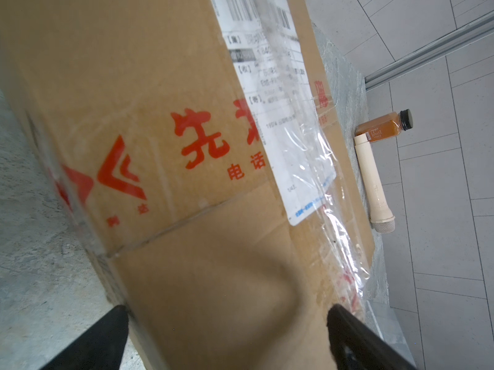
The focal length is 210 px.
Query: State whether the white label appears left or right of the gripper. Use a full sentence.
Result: The side of the gripper that the white label is on is the right.
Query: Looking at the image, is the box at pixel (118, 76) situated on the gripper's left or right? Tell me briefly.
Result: Measured against the claw, the box lies left.
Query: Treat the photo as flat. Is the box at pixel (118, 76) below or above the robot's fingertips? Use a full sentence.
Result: In the photo, the box at pixel (118, 76) is above the robot's fingertips.
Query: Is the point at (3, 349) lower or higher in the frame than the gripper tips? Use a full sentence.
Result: The point at (3, 349) is lower in the frame.
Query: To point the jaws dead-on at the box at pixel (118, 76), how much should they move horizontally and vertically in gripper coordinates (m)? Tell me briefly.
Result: You'd move 0.036 metres to the left and 0.091 metres up.
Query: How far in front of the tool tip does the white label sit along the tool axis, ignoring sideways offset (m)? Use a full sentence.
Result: The approach depth from the fingertips to the white label is about 0.062 metres.
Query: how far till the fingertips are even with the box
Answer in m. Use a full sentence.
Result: Projected onto the approach axis, the distance from the fingertips to the box comes to 0.020 metres.
